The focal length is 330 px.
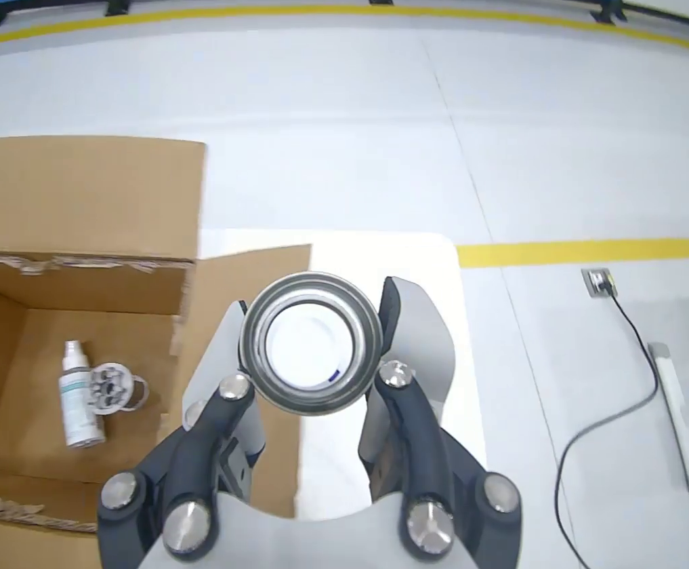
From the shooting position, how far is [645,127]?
1.626m

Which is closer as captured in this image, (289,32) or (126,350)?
(126,350)

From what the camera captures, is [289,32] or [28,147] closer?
[28,147]

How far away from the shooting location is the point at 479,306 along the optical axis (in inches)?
44.81

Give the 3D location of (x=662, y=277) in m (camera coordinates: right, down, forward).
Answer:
(1.231, -0.027, 1.274)

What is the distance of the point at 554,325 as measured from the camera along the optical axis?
114.1 centimetres

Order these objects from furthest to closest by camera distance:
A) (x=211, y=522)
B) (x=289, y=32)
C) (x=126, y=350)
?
(x=289, y=32), (x=126, y=350), (x=211, y=522)

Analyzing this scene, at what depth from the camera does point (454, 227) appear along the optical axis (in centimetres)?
127.5

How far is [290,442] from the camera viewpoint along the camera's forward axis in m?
0.233

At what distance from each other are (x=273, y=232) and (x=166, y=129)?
1.211m

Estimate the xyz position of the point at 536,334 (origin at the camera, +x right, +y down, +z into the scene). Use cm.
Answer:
(63.2, 16.7, 111.9)

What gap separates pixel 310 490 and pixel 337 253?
312 millimetres

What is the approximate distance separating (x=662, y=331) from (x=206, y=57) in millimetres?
2246

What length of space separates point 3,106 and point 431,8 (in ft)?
7.496

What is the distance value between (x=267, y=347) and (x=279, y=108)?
158.3 centimetres

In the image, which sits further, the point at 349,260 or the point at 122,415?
the point at 349,260

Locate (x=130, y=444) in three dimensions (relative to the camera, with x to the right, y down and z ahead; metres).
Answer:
(-0.252, 0.188, 0.368)

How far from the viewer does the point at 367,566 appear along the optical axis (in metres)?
0.053

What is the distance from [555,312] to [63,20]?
2.787 m

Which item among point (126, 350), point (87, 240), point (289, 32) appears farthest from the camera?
point (289, 32)

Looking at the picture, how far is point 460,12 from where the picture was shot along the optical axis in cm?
185.5

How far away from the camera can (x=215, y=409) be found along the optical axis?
0.081 metres

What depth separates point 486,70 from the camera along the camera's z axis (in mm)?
1672
